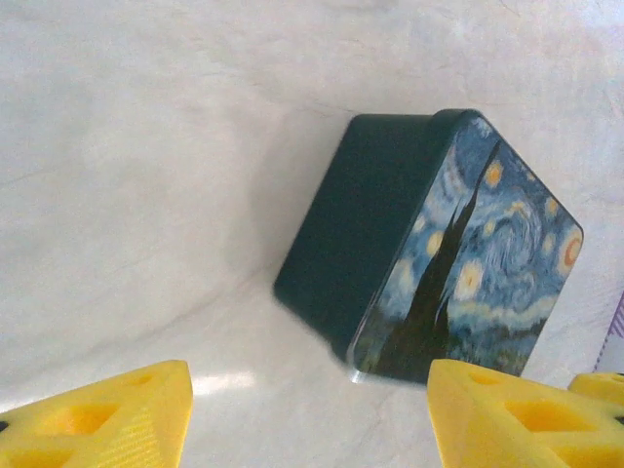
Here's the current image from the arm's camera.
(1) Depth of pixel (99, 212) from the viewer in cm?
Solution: 16.4 centimetres
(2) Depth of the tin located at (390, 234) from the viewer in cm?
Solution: 16.7 centimetres
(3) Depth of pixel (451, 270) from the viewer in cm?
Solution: 18.5 centimetres
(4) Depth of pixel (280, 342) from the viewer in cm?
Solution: 23.7 centimetres
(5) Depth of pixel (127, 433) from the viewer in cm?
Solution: 6.3 centimetres
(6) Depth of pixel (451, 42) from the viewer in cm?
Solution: 24.9 centimetres
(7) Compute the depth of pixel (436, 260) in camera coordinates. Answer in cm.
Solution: 17.7 centimetres
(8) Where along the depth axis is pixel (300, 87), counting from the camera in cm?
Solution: 20.0 centimetres
